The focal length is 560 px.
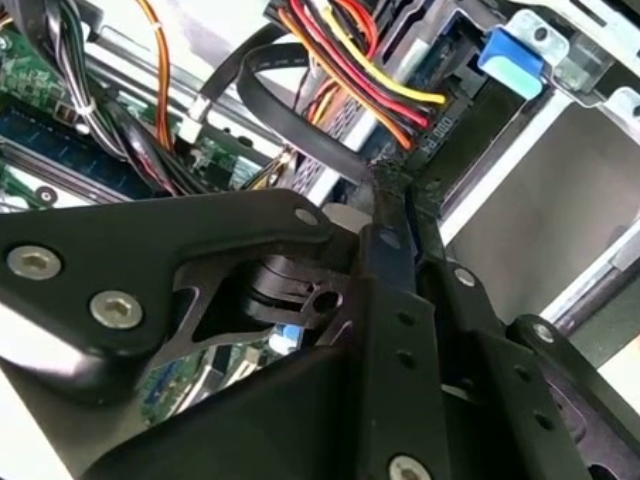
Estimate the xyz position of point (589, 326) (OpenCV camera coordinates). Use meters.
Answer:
(0.082, 0.026, 0.165)

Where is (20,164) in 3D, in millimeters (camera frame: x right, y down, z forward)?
(-155, -39, 298)

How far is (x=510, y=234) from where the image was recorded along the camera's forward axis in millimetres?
250

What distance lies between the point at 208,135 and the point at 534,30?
21.0 cm

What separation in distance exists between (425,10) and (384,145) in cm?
5.3

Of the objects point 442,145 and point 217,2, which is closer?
point 442,145

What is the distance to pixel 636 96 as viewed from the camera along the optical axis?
0.142 meters

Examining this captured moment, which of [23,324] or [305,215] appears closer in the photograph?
[23,324]

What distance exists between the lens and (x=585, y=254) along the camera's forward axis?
195 millimetres

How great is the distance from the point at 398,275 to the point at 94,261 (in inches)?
2.14

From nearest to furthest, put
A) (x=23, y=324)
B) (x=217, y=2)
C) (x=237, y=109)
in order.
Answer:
(x=23, y=324), (x=217, y=2), (x=237, y=109)

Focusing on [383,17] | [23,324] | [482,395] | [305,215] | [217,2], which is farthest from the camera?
[217,2]

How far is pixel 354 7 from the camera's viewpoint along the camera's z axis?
185mm

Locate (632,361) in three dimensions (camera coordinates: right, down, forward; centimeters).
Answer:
(22.2, 8.7, 38.5)

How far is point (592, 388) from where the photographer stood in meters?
0.104

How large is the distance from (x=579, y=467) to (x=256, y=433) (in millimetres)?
44

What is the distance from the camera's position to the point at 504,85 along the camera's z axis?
0.482 feet

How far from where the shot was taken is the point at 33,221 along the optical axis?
0.079m

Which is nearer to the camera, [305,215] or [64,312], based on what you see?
[64,312]

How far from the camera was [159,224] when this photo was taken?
90 millimetres

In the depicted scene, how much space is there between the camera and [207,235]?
0.093 metres

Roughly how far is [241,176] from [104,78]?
0.284ft

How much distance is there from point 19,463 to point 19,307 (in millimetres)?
20
